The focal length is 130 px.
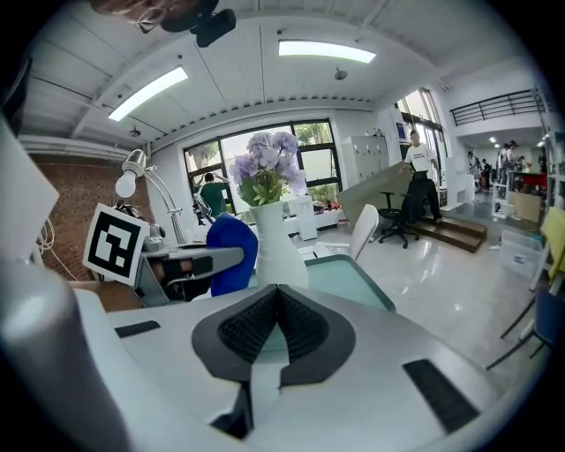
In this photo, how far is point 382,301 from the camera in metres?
0.190

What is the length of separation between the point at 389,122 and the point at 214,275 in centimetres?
475.1

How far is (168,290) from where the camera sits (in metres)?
0.124

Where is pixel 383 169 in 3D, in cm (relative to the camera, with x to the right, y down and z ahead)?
(214.8, -113.4, 231.0)

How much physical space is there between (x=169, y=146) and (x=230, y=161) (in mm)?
1604

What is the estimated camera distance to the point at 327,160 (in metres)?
2.940

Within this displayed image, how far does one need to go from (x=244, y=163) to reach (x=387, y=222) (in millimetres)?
2786

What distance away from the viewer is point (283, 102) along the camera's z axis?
2224mm

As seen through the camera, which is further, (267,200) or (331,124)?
(331,124)

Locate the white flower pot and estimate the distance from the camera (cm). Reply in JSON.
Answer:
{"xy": [277, 249], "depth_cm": 22.9}

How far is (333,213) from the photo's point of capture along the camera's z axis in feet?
8.885

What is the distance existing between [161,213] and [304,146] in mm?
3774

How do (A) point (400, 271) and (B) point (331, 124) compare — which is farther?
(B) point (331, 124)

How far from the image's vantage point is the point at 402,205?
1.854m

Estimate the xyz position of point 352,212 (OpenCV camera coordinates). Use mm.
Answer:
(1188, -175, 2082)

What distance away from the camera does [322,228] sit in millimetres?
2761

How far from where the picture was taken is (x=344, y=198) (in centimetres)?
213.4

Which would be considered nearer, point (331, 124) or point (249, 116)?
point (249, 116)
